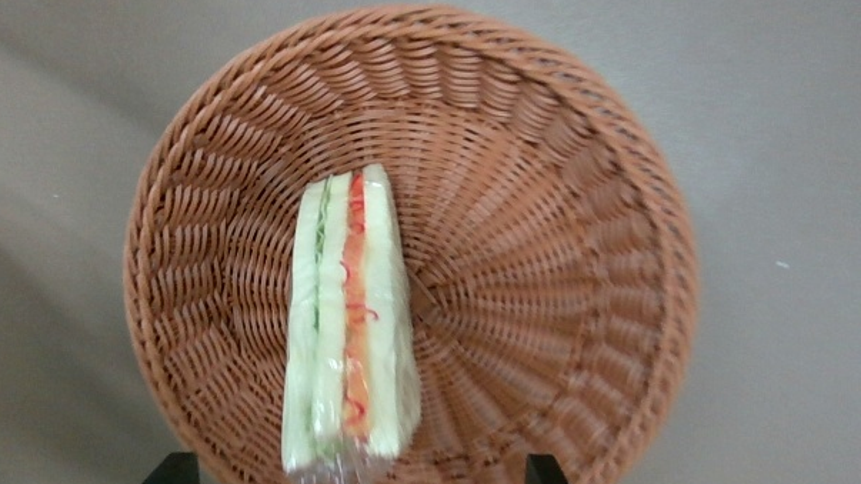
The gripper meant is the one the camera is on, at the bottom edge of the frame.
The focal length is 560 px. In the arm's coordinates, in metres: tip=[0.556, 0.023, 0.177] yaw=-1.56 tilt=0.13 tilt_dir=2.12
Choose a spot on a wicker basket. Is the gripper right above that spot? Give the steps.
Wicker basket: pixel (544, 226)
Where the gripper would land: (400, 359)
Offset right in the picture ≈ 0.072 m
Offset up in the picture ≈ 0.049 m
Picture right, in the arm's axes = (cos(yaw), sin(yaw)) = (cos(-1.56), sin(-1.56)) = (0.011, -1.000)
Picture up, in the arm's axes = (-sin(yaw), cos(yaw)) = (1.000, 0.011)
Move = offset right · picture right + offset up · picture up = 0.072 · (0.011, -1.000) + 0.049 · (1.000, 0.011) = (0.050, -0.071) m
New position = tip + move = (0.556, 0.023) + (0.050, -0.071) = (0.606, -0.048) m
Length of the move = √(0.050² + (-0.071)²) = 0.087 m
Lined up (within 0.02 m)? 0.087 ≥ 0.02, so no
